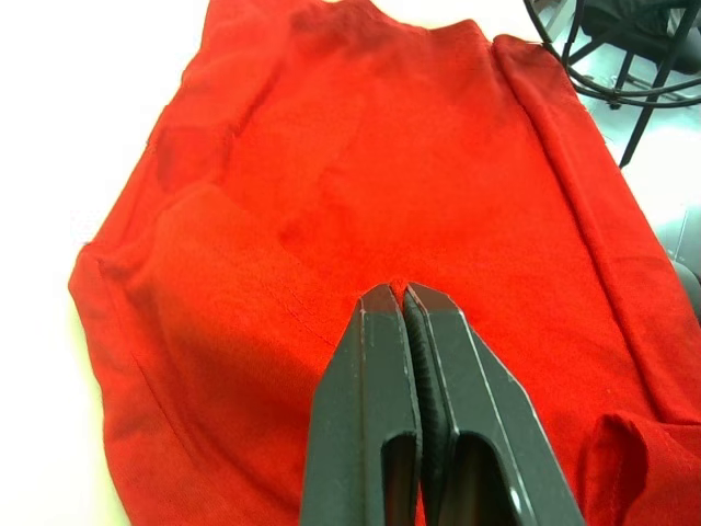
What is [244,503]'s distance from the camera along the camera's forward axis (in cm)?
11.2

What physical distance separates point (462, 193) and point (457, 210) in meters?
0.014

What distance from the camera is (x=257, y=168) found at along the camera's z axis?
191 millimetres

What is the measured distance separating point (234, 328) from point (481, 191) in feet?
0.463

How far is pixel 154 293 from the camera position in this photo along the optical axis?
0.414ft

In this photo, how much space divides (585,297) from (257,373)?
0.448 ft

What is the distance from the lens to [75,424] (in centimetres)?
12.5

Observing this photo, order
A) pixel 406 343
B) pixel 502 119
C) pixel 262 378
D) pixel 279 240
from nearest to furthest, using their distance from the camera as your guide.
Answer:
pixel 406 343 < pixel 262 378 < pixel 279 240 < pixel 502 119

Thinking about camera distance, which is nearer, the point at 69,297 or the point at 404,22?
the point at 69,297

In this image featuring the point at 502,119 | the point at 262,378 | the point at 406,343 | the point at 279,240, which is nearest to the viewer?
the point at 406,343

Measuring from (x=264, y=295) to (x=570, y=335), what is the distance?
116 millimetres

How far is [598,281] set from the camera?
0.183m

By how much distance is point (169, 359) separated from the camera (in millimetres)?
127

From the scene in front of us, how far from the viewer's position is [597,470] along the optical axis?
0.420ft

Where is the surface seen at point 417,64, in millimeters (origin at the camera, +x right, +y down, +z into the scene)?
(41, -122, 265)

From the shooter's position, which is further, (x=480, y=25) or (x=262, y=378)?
(x=480, y=25)

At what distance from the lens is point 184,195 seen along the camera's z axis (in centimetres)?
16.3

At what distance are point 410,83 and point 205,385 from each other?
0.679ft

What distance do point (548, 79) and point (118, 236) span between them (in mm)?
260

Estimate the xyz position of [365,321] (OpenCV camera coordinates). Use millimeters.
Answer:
(2, 10, 72)

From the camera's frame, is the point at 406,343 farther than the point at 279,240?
No

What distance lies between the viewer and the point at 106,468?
118 millimetres

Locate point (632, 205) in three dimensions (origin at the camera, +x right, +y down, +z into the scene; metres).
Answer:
(0.140, -0.028, 0.211)
